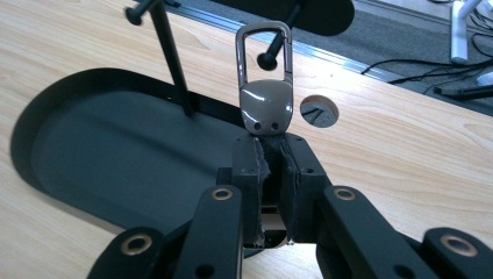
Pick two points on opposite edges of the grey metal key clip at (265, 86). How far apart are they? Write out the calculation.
True size ≈ 5.0 cm
Edges: (263, 22), (267, 135)
Size in pixels = √((267 - 263)² + (135 - 22)²) = 113 px
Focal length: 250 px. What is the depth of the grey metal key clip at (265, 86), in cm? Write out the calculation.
Distance from the camera = focal length × true size / size in pixels = 250 × 5.0 / 113 = 11.1 cm
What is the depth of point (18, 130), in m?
0.256
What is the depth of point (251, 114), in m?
0.111
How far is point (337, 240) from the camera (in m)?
0.062
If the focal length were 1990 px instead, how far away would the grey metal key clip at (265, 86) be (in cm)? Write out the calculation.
Distance from the camera = focal length × true size / size in pixels = 1990 × 5.0 / 113 = 88.1 cm
